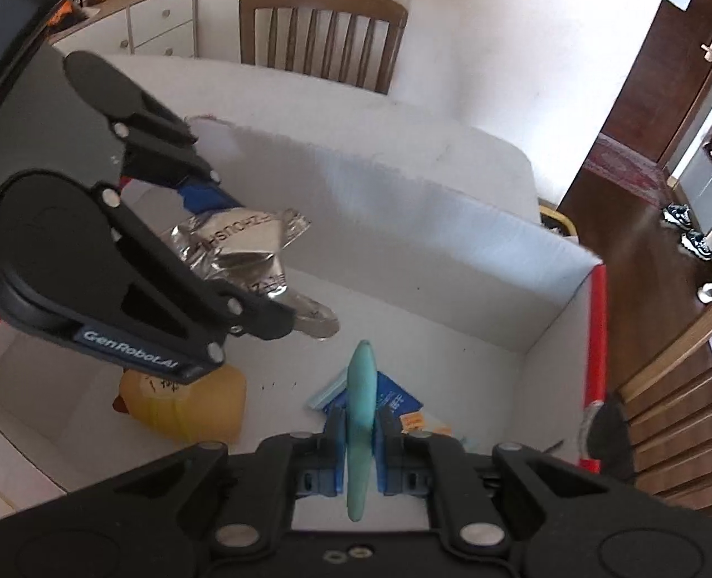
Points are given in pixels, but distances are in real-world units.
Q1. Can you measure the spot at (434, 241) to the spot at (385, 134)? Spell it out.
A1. twenty-five centimetres

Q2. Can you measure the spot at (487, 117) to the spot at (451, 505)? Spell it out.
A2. one hundred twenty-two centimetres

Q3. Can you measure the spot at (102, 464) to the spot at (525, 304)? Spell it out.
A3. twenty-eight centimetres

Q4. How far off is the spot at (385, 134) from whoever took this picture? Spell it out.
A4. forty-five centimetres

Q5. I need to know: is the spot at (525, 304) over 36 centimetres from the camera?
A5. no

